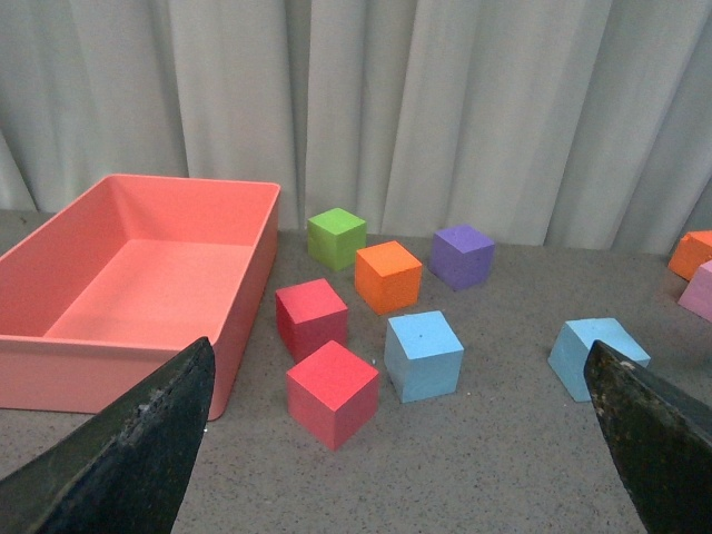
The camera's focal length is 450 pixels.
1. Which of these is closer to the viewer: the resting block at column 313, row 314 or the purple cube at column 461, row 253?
That would be the resting block.
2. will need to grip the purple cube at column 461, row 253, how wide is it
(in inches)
3 in, roughly.
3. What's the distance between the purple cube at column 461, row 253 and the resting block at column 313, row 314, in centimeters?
My estimate is 23 cm.
